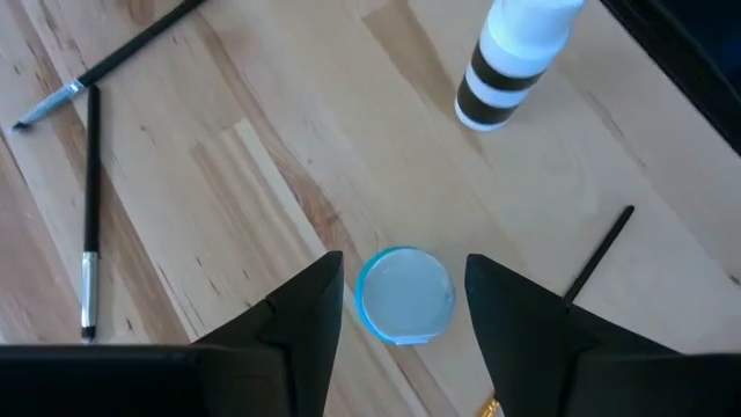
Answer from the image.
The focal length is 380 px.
How wide should I open the fingers to get around the teal bottle?
[A] 3.1 cm [B] 1.6 cm [C] 6.4 cm
[A]
